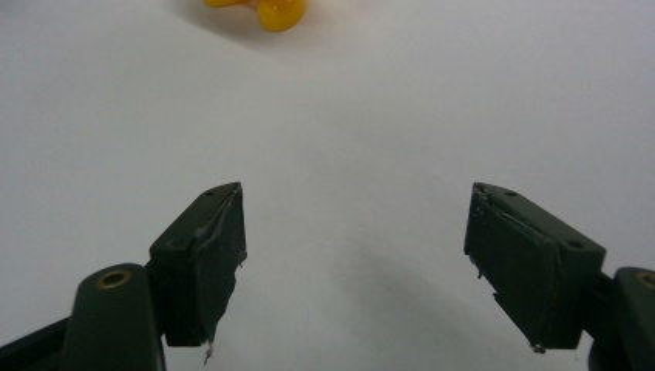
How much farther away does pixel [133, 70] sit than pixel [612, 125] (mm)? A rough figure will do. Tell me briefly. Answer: Roughly 49 mm farther from the camera.
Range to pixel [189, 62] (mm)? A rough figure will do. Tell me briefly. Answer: 224 mm, roughly.
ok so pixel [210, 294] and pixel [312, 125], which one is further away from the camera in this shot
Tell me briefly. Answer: Looks like pixel [312, 125].
